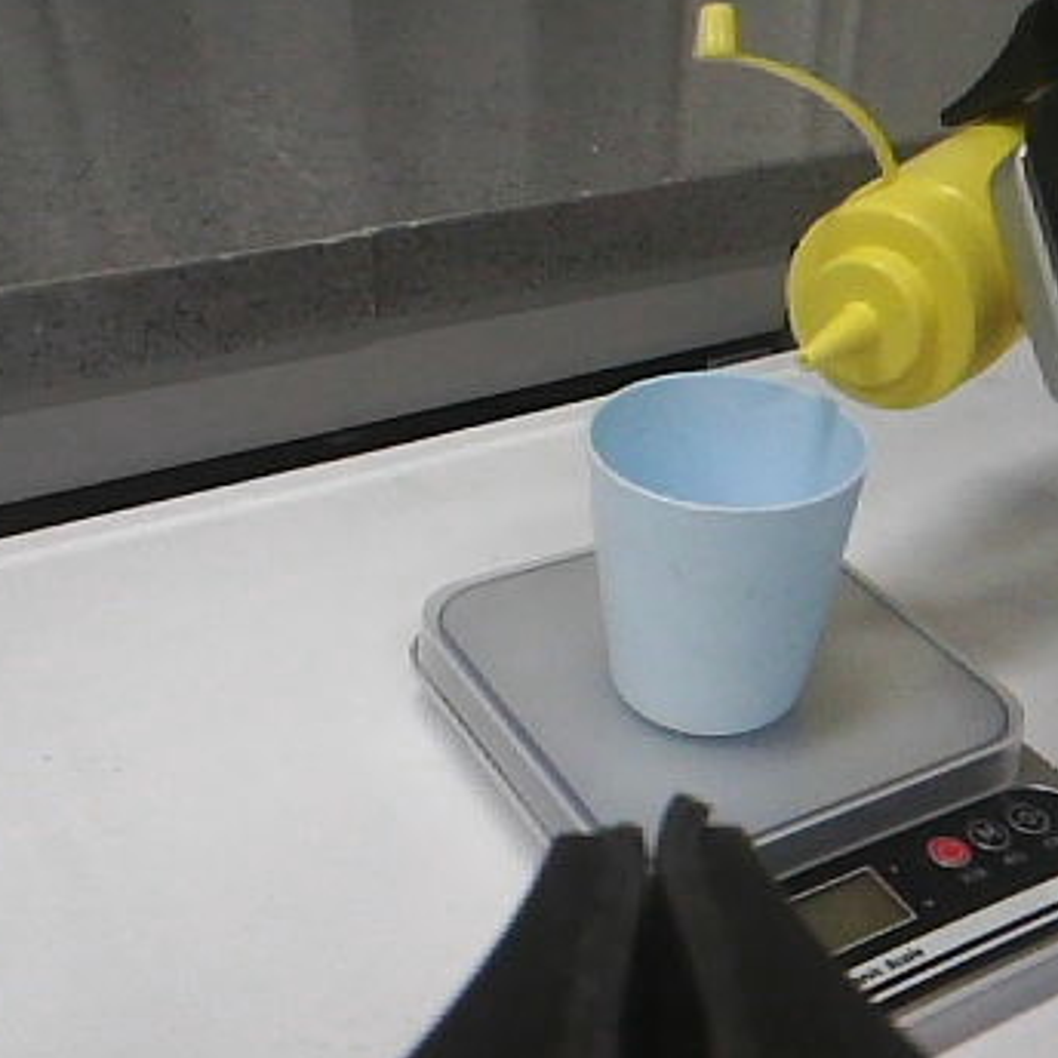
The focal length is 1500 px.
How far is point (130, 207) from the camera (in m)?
0.592
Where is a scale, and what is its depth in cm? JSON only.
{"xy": [954, 871], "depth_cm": 40.9}
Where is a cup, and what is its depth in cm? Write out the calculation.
Pixel: (721, 472)
Opposite edges: (728, 373), (728, 733)
Size in the image = 733 - 373 = 360 px
Actual size ~ 10.2 cm
Distance = focal length * actual size / size in the image = 1500 * 10.2 / 360 = 42.5 cm
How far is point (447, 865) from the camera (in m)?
0.433
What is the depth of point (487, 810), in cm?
45.4
